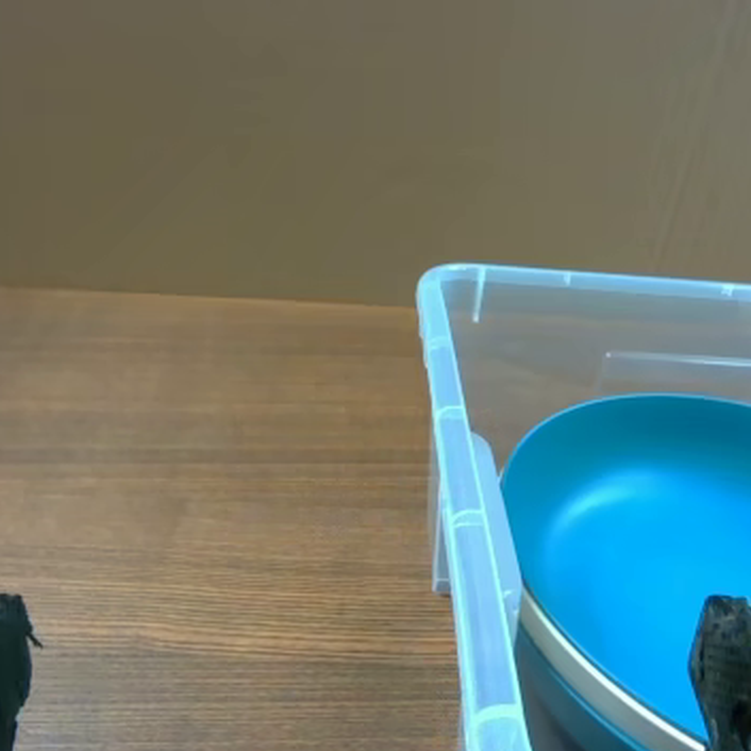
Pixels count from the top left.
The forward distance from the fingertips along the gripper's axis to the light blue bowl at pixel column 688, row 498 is 20.9 cm.
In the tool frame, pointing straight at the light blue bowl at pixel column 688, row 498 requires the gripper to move down.
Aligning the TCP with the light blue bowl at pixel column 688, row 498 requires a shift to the right.
